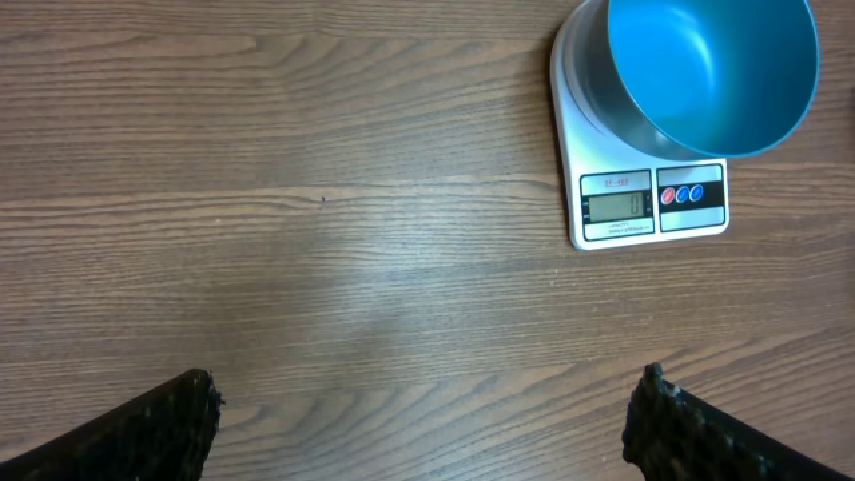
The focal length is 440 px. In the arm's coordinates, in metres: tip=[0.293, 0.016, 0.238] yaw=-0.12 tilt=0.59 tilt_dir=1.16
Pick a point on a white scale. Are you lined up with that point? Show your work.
White scale: at (645, 199)
Going straight down, the gripper lands at: (367, 318)
Gap right in the picture ≈ 0.232 m
Gap up in the picture ≈ 0.099 m
Picture right, in the arm's axes = (cos(yaw), sin(yaw)) = (cos(-0.12), sin(-0.12)) = (0.993, -0.120)
Picture up, in the arm's axes = (-sin(yaw), cos(yaw)) = (0.120, 0.993)
Move = gap right * picture right + gap up * picture up = 0.232 * (0.993, -0.120) + 0.099 * (0.120, 0.993) = (0.242, 0.070) m
Target = tip + move = (0.293, 0.016) + (0.242, 0.070) = (0.535, 0.086) m
Length of the move = sqrt(0.242^2 + 0.070^2) = 0.252 m
Lined up (within 0.02 m)? 0.252 >= 0.02, so no
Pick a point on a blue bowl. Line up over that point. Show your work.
Blue bowl: at (716, 58)
Going straight down, the gripper lands at: (367, 318)
Gap right in the picture ≈ 0.284 m
Gap up in the picture ≈ 0.217 m
Picture right, in the arm's axes = (cos(yaw), sin(yaw)) = (cos(-0.12), sin(-0.12)) = (0.993, -0.120)
Picture up, in the arm's axes = (-sin(yaw), cos(yaw)) = (0.120, 0.993)
Move = gap right * picture right + gap up * picture up = 0.284 * (0.993, -0.120) + 0.217 * (0.120, 0.993) = (0.308, 0.181) m
Target = tip + move = (0.293, 0.016) + (0.308, 0.181) = (0.601, 0.197) m
Length of the move = sqrt(0.308^2 + 0.181^2) = 0.357 m
Lined up to begin with (within 0.02 m)? 0.357 >= 0.02, so no
